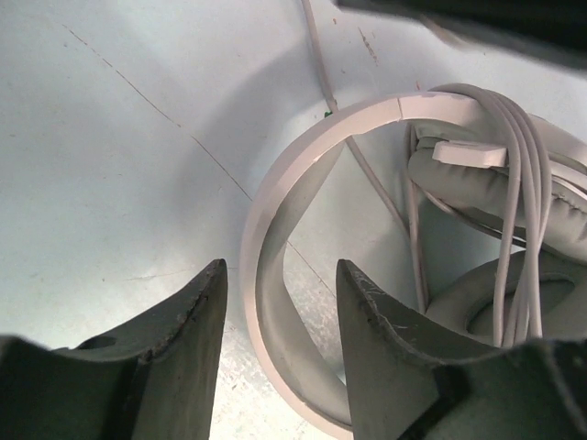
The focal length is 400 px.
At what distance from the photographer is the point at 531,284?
159mm

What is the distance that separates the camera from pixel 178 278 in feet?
0.658

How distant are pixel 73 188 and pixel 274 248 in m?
0.098

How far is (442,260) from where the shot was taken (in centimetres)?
25.9

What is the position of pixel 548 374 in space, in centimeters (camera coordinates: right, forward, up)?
(2.3, 3.6, -1.4)

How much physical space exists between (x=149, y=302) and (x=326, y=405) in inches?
3.91

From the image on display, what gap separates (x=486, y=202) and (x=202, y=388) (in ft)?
0.465

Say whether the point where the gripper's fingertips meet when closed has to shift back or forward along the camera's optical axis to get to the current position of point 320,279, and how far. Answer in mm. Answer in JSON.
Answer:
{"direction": "forward", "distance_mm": 80}

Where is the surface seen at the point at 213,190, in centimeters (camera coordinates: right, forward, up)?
(-4.2, 20.4, 1.5)

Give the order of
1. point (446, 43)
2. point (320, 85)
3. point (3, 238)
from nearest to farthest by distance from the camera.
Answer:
point (3, 238), point (320, 85), point (446, 43)

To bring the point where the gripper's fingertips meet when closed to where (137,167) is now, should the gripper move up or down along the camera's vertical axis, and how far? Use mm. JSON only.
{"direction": "up", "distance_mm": 44}

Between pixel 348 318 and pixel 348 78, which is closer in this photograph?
pixel 348 318

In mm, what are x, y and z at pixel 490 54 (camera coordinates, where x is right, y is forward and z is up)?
(132, 264, 111)

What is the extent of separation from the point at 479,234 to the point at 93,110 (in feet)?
0.802

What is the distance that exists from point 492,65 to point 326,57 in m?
0.123

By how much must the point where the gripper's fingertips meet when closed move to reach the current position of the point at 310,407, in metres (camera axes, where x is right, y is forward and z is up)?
(0.012, 0.032, -0.068)

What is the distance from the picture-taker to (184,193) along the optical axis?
0.655ft

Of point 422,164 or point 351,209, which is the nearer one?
point 422,164

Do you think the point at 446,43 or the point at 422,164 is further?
the point at 446,43

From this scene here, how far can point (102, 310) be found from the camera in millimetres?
189

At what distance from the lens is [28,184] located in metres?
0.175

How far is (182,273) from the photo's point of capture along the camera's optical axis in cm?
20.1

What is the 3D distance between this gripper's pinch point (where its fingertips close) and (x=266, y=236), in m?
0.021

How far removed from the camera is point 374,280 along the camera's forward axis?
24.2 cm

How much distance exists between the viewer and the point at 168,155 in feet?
0.642

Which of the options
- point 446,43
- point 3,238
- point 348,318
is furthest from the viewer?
point 446,43

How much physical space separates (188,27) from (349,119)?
0.099 m
